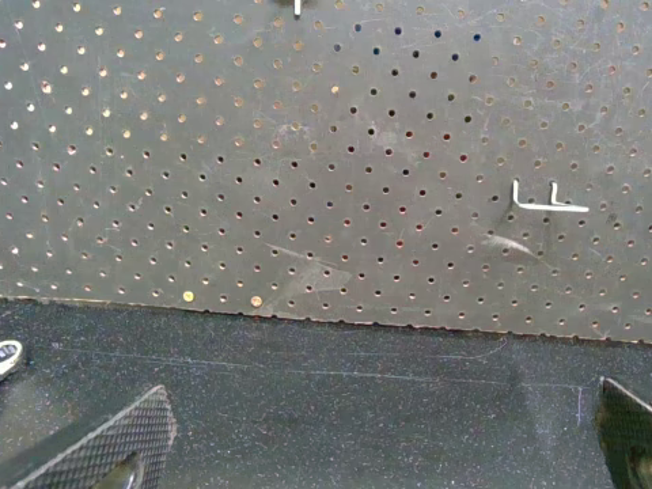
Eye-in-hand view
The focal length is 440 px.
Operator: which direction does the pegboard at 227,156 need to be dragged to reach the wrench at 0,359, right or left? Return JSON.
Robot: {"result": "left"}
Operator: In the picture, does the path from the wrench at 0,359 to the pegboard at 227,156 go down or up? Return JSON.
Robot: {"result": "up"}
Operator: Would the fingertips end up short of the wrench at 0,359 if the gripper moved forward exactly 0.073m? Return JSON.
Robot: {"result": true}
